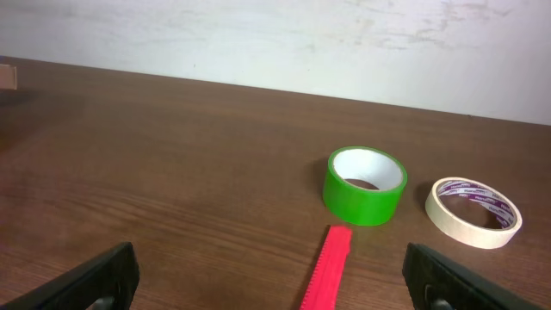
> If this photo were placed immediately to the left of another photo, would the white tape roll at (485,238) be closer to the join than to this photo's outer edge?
yes
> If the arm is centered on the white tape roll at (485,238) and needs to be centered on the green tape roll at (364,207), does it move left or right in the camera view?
left
